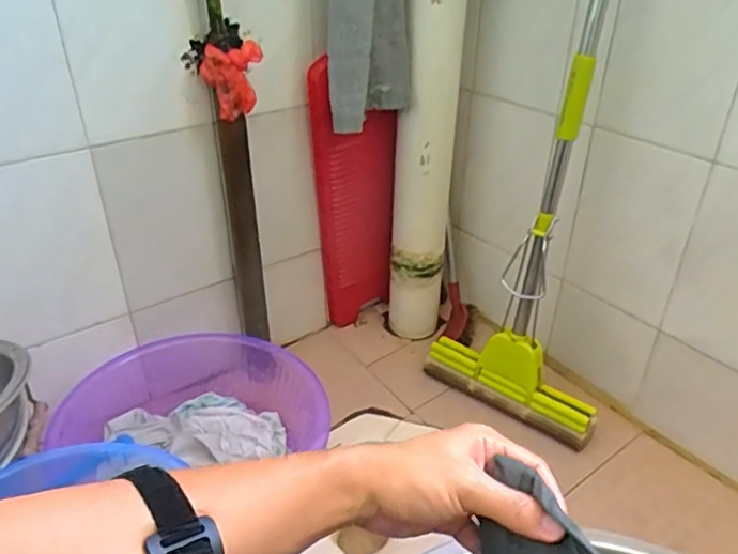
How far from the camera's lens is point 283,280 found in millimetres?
1235

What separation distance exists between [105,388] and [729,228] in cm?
102.6

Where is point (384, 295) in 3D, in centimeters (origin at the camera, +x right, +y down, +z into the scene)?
(3.5, 4.2, 135.9)

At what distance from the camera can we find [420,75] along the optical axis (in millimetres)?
1020

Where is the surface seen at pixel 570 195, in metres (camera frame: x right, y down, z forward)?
(0.353, -0.143, 1.060)

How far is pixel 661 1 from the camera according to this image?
0.854 metres

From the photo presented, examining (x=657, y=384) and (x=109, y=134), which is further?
(x=657, y=384)

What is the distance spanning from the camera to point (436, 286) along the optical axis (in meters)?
1.276

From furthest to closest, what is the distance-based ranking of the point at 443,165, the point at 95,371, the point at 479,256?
the point at 479,256, the point at 443,165, the point at 95,371

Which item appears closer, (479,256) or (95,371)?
(95,371)

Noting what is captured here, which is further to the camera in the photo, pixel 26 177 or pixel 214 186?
pixel 214 186

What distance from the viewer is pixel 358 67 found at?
3.281 feet

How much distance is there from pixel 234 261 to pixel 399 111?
0.415 meters

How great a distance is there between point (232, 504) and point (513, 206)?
104.7 centimetres

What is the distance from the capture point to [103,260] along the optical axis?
3.217 ft

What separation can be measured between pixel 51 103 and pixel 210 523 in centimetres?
65.2

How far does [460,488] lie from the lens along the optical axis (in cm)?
36.2

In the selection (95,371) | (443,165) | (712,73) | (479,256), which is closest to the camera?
(712,73)

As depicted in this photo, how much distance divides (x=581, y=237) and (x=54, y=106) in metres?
0.865

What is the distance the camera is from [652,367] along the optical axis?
1.052 m

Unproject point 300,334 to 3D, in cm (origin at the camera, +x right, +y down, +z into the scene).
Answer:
(-15.5, 12.8, 135.7)

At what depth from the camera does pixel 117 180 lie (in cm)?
96.5

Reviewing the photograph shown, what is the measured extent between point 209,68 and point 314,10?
22.0 cm
